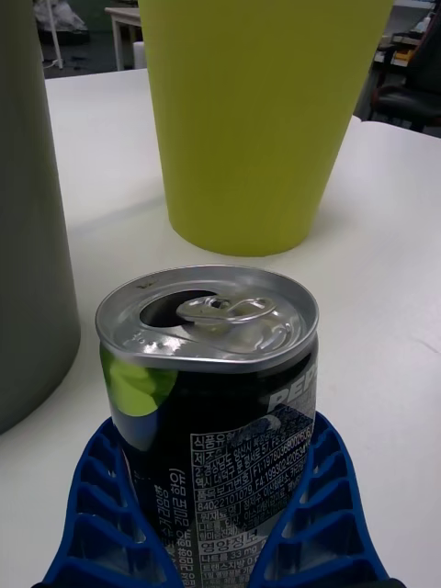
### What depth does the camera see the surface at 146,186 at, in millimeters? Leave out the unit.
445

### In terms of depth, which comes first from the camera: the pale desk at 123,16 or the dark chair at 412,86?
dark chair

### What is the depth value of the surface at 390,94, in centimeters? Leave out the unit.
210.5

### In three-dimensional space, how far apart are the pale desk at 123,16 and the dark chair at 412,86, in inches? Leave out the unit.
79.0

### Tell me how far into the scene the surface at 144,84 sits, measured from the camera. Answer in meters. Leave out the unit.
0.843

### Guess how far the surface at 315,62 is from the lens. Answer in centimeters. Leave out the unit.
23.0

